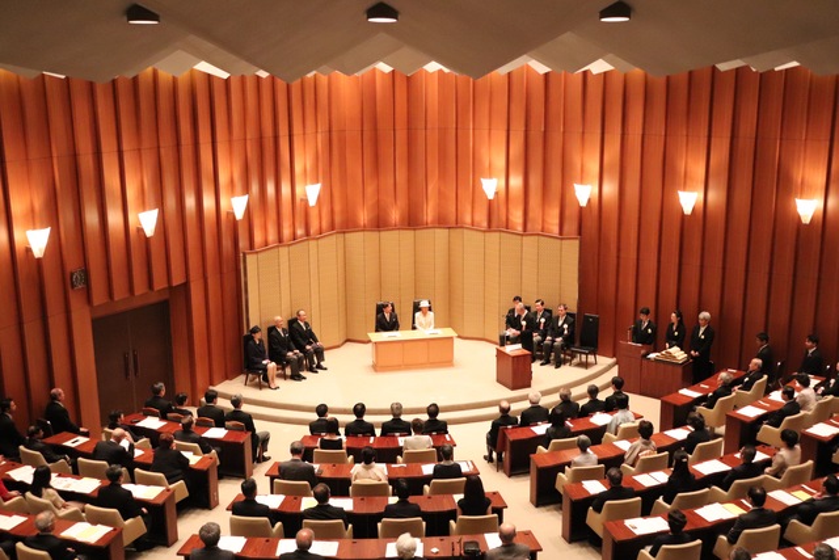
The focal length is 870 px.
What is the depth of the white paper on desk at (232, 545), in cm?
883.6
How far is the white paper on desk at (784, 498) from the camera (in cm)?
978.9
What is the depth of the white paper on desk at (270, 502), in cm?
985.2
